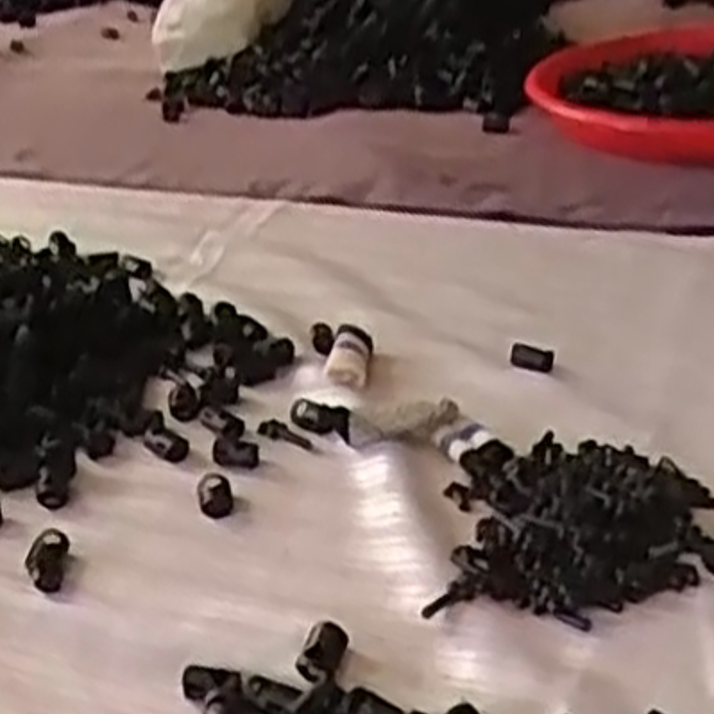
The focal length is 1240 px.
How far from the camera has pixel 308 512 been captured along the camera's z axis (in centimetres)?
48.9

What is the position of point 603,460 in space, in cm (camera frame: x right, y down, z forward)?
(9.5, 4.1, 48.8)

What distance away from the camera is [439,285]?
63.5 cm

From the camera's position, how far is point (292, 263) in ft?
2.222

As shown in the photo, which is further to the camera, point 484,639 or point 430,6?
point 430,6

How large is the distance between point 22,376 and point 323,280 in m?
0.176

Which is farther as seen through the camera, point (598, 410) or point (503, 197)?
point (503, 197)

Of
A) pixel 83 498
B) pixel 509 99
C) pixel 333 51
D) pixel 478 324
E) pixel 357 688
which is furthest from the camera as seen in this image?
pixel 333 51

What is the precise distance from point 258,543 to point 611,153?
0.343 metres

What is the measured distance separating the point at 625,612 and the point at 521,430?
0.369 ft

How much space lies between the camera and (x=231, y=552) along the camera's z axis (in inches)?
18.41

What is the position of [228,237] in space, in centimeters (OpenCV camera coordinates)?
(-7.4, -6.8, 71.1)

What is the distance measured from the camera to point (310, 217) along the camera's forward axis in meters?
0.723

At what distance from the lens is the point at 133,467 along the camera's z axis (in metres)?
0.524

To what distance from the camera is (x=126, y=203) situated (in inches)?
29.47

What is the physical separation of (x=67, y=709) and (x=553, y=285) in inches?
13.03

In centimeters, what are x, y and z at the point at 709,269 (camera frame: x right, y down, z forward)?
(16.2, -4.0, 59.6)

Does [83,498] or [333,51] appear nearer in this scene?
[83,498]

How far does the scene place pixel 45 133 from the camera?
871 millimetres

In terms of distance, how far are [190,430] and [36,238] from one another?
239 millimetres

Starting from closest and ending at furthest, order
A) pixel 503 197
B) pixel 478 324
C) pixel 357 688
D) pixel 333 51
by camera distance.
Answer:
pixel 357 688
pixel 478 324
pixel 503 197
pixel 333 51

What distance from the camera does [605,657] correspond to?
0.407 meters

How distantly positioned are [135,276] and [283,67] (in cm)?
29.2
